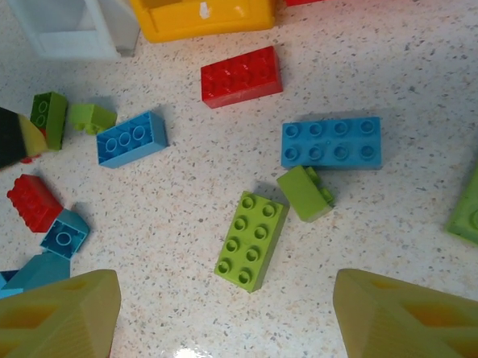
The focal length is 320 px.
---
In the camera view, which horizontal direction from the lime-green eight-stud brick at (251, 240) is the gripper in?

left

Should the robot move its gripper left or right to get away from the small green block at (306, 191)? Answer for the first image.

left

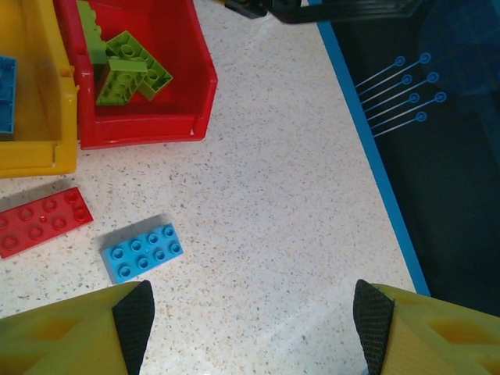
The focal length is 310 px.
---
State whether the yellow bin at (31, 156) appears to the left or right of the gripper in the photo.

left

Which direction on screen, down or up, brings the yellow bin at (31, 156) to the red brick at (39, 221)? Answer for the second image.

down

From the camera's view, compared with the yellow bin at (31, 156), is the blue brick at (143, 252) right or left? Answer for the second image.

right

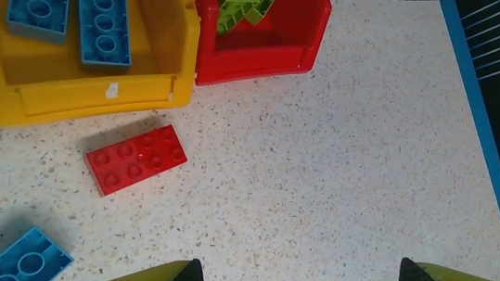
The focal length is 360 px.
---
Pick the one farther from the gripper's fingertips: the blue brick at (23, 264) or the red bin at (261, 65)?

the red bin

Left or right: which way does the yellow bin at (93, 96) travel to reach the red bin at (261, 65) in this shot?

right

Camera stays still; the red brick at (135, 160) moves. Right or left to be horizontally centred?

right

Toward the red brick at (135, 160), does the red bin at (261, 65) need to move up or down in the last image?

down

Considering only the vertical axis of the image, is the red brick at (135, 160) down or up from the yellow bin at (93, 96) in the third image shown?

down

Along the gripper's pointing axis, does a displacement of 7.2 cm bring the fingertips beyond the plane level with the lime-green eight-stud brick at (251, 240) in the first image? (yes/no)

no

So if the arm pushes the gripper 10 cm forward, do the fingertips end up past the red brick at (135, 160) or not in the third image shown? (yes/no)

no

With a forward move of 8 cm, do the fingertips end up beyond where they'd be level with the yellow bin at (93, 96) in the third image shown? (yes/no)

no

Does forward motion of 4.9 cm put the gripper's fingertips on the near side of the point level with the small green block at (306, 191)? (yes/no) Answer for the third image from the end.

yes

